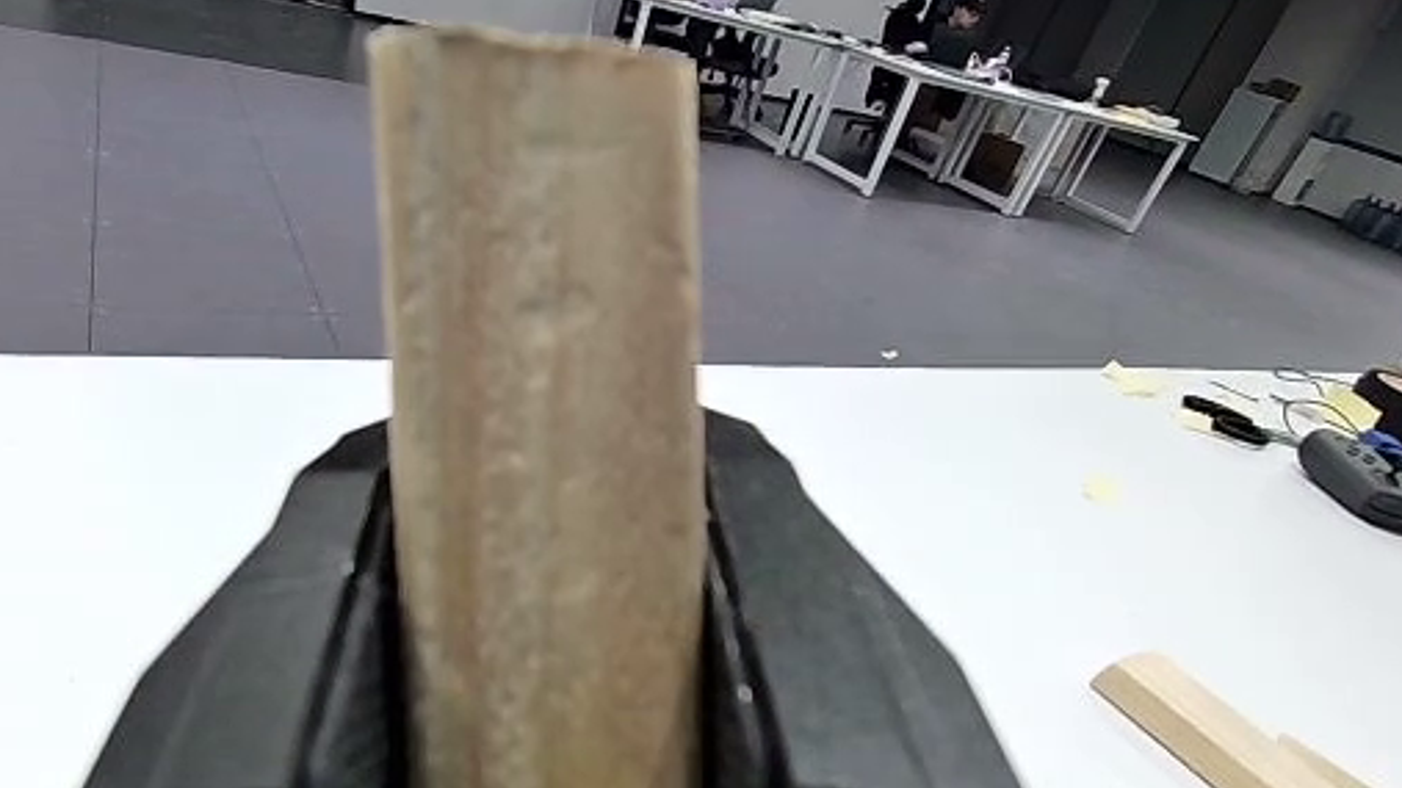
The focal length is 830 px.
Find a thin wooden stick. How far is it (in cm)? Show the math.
Position in the image: (537, 158)
Endpoints: (400, 537), (704, 530)
Span in the image = √((704 - 400)² + (537 - 530)²) = 304 px
Physical span ≈ 2.3 cm
Distance = focal length × physical span / span in the image = 830 × 2.3 / 304 = 6.3 cm
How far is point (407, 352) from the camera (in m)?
0.06
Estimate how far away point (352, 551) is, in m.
0.07
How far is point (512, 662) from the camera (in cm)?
6.1
